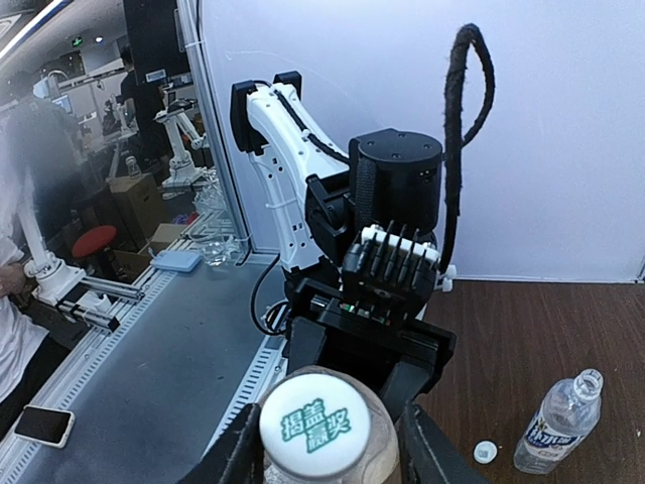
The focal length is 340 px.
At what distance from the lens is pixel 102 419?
469 mm

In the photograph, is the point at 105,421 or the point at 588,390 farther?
the point at 105,421

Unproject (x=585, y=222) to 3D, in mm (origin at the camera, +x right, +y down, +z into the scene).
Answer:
(544, -37, 581)

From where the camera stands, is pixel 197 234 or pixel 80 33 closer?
pixel 197 234

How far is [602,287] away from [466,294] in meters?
0.318

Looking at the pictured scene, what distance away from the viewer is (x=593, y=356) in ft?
1.447

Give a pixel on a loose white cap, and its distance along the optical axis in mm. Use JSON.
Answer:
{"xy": [486, 451], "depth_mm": 367}

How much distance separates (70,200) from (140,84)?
7.749 ft

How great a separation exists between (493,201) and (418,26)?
0.357 metres

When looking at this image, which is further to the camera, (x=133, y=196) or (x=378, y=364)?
(x=133, y=196)

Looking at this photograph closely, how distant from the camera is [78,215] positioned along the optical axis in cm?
227.5

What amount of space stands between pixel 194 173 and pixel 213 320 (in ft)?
2.711

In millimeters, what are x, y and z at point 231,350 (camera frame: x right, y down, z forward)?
(-180, 206, 600)

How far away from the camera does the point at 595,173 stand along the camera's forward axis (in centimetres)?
52.2

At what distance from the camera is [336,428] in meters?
0.077

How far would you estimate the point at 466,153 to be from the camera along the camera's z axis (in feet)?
1.918

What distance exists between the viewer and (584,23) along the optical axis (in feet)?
1.268

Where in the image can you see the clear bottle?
(559, 419)

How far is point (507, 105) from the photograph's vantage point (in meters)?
0.515
